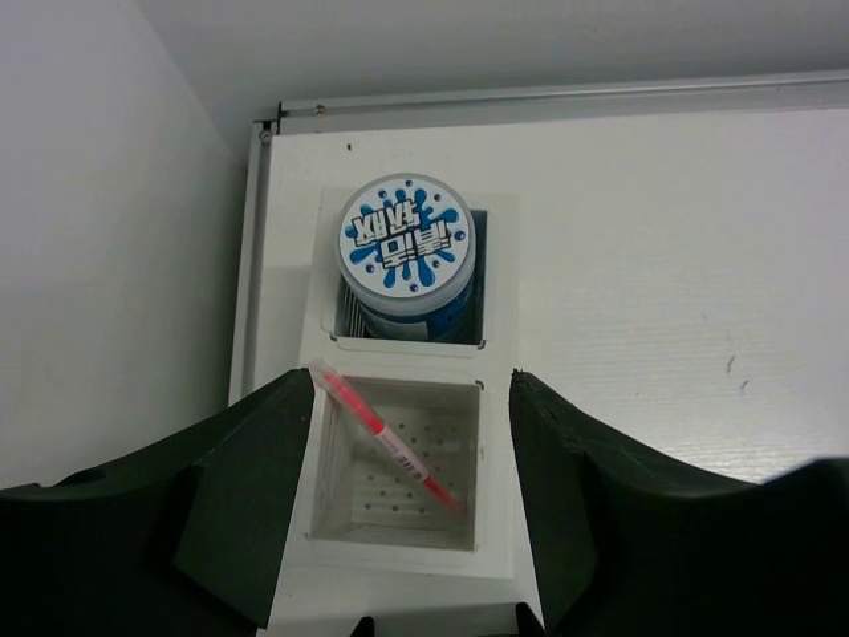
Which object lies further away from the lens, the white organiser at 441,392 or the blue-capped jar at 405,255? The white organiser.
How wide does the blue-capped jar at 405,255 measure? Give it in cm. 6.1 centimetres.
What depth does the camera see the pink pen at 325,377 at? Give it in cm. 24.7 centimetres.
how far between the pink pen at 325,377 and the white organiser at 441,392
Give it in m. 0.063 metres.
